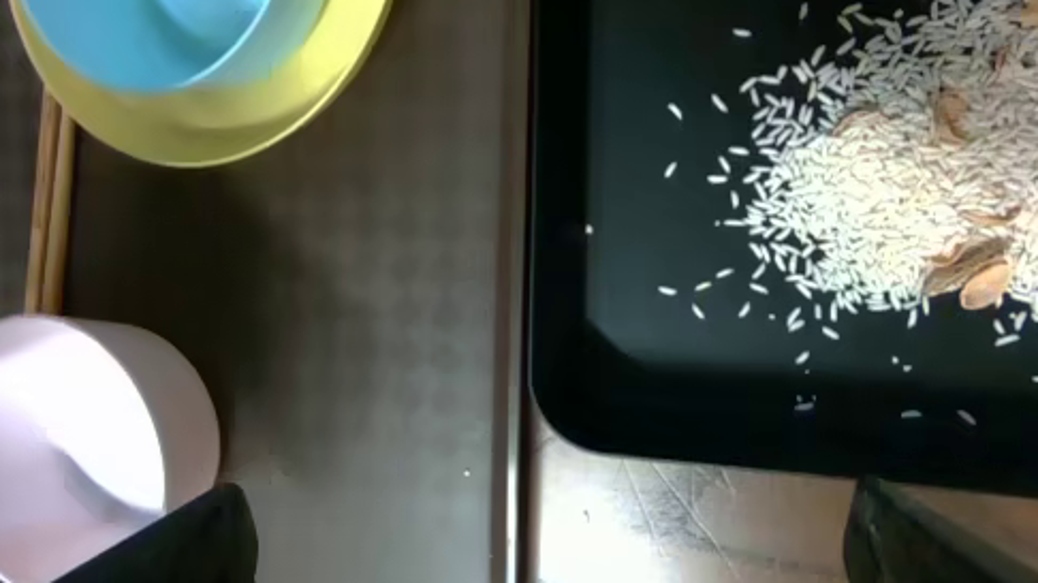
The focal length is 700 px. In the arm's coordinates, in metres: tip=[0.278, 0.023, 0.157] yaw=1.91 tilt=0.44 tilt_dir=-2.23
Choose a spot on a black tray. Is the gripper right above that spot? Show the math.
Black tray: at (663, 385)
Spot straight below the gripper: (651, 358)
Gap right in the image ≈ 0.005 m
Gap up in the image ≈ -0.010 m
Image right, in the arm's axes = (cos(yaw), sin(yaw)) = (cos(1.91), sin(1.91)) = (-0.333, 0.943)
Image up, in the arm's axes = (-sin(yaw), cos(yaw)) = (-0.943, -0.333)
Move = gap right · image right + gap up · image up = 0.005 · (-0.333, 0.943) + (-0.010) · (-0.943, -0.333) = (0.008, 0.008) m
New position = tip + move = (0.278, 0.023) + (0.008, 0.008) = (0.286, 0.031) m
Length of the move = √(0.008² + 0.008²) = 0.011 m
Lined up (within 0.02 m)? 0.011 < 0.02, so yes
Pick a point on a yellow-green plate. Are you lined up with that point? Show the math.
Yellow-green plate: at (203, 124)
Spot straight below the gripper: (651, 358)
Gap right in the image ≈ -0.188 m
Gap up in the image ≈ 0.092 m
Image right, in the arm's axes = (cos(yaw), sin(yaw)) = (cos(1.91), sin(1.91)) = (-0.333, 0.943)
Image up, in the arm's axes = (-sin(yaw), cos(yaw)) = (-0.943, -0.333)
Move = gap right · image right + gap up · image up = -0.188 · (-0.333, 0.943) + 0.092 · (-0.943, -0.333) = (-0.024, -0.208) m
New position = tip + move = (0.278, 0.023) + (-0.024, -0.208) = (0.254, -0.185) m
Length of the move = √((-0.024)² + (-0.208)²) = 0.209 m
Lined up (within 0.02 m)? 0.209 ≥ 0.02, so no
